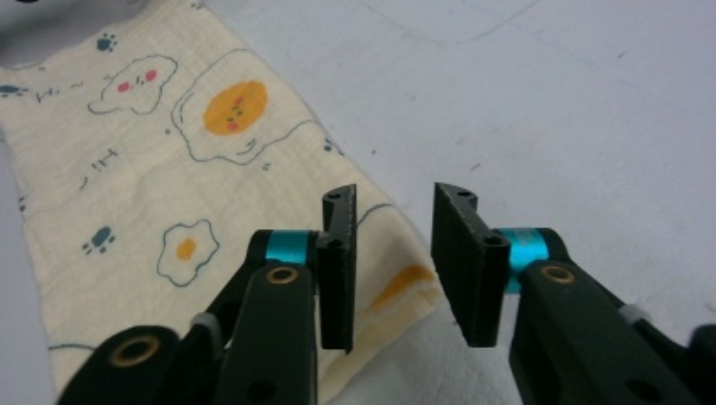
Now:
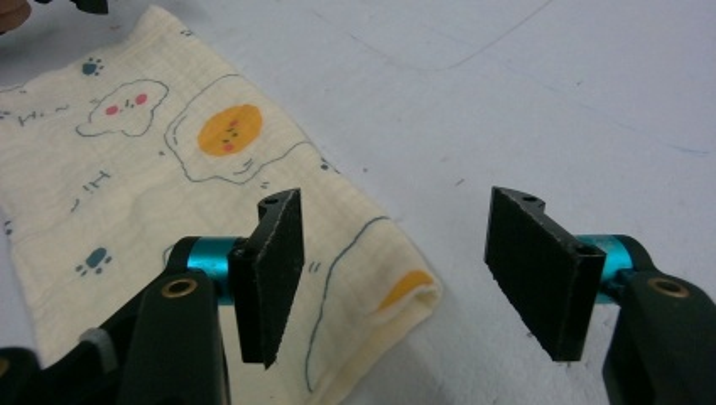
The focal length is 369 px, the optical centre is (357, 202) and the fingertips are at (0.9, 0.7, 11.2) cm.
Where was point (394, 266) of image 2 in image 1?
[392, 259]
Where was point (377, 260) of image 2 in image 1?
[375, 252]
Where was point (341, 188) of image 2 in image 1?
[344, 171]
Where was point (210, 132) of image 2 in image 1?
[215, 110]
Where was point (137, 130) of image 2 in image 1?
[146, 108]
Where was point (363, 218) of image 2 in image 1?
[365, 205]
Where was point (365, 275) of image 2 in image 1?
[363, 267]
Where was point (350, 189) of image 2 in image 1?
[353, 173]
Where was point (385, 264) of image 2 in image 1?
[383, 256]
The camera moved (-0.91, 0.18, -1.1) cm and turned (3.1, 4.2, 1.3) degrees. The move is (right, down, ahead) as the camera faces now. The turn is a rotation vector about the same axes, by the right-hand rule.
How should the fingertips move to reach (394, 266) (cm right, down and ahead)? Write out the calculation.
Match in image 1: (392, 259)
Lens distortion: small
Corrected for the turn = (392, 259) rotated by (-3.1, -4.2, -1.3) degrees = (367, 279)
Parallax in x = 367 - 394 = -27 px
Pixels from centre = 367 - 357 = 10 px
Depth = (focal length * move right - pixels from centre * move ahead) / parallax = (369 * (-0.91) - 10 * (-1.1)) / (-27) = (-335.79 - (-11)) / (-27) = -324.79 / (-27) = 12.0 cm
Right of the camera = (x - centre x) * depth / focal length = (394 - 357) * 12.0 / 369 = 1.2 cm
Down from the camera = (y - centre y) * depth / focal length = (266 - 202) * 12.0 / 369 = 2.1 cm
Offset = (right, down, depth) - fingertips = (1.2, 2.1, 12.0) - (0.9, 0.7, 11.2) = (0.3, 1.4, 0.8) cm
Is that point where the fingertips would close? maybe
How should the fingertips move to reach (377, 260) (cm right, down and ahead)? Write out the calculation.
Match in image 1: (375, 252)
Lens distortion: small
Corrected for the turn = (375, 252) rotated by (-3.1, -4.2, -1.3) degrees = (349, 272)
Parallax in x = 349 - 377 = -28 px
Pixels from centre = 349 - 357 = -8 px
Depth = (focal length * move right - pixels from centre * move ahead) / parallax = (369 * (-0.91) - (-8) * (-1.1)) / (-28) = (-335.79 - 8.8) / (-28) = -344.59 / (-28) = 12.3 cm
Right of the camera = (x - centre x) * depth / focal length = (377 - 357) * 12.3 / 369 = 0.7 cm
Down from the camera = (y - centre y) * depth / focal length = (260 - 202) * 12.3 / 369 = 1.9 cm
Offset = (right, down, depth) - fingertips = (0.7, 1.9, 12.3) - (0.9, 0.7, 11.2) = (-0.2, 1.2, 1.1) cm
Is that point where the fingertips would close? maybe
